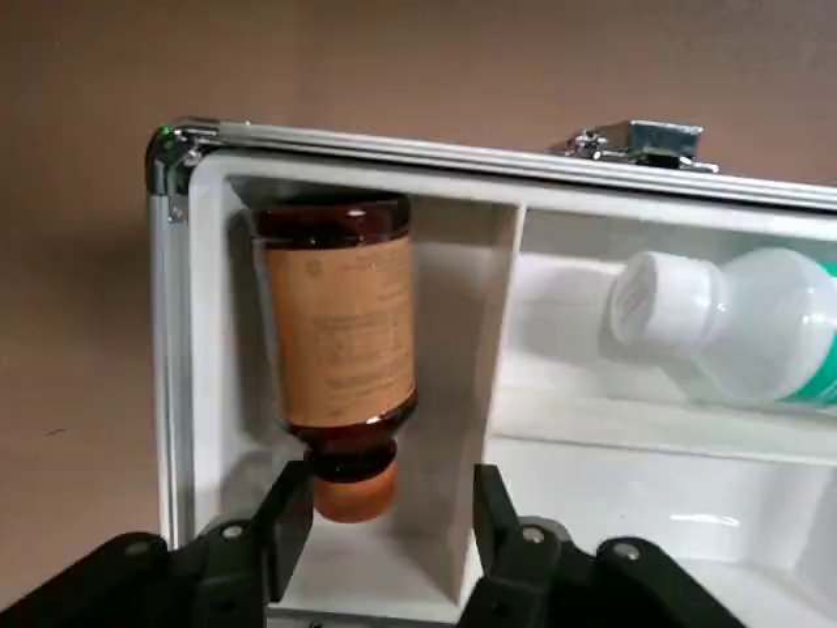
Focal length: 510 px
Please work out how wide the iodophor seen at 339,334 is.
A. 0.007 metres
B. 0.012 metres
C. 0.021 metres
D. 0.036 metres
D
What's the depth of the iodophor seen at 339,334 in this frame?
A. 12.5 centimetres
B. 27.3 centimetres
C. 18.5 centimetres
A
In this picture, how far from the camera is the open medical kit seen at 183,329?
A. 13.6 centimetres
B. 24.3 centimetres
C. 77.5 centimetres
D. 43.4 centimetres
A
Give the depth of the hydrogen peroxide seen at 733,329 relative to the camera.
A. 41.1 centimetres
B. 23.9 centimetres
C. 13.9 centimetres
C
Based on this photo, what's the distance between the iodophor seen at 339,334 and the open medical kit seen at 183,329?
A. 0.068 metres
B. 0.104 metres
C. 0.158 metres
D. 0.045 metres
D
